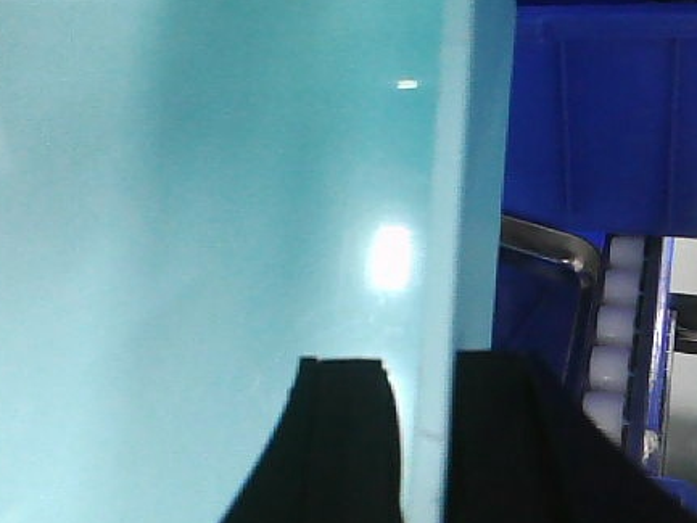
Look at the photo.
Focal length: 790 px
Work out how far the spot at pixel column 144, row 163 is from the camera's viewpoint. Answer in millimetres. 231
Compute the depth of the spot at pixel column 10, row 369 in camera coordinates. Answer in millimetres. 237
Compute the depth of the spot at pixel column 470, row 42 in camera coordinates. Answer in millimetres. 143
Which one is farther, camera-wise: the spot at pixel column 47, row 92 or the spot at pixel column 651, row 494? spot at pixel column 47, row 92
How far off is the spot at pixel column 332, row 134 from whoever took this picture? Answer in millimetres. 220
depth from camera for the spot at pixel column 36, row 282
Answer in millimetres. 235
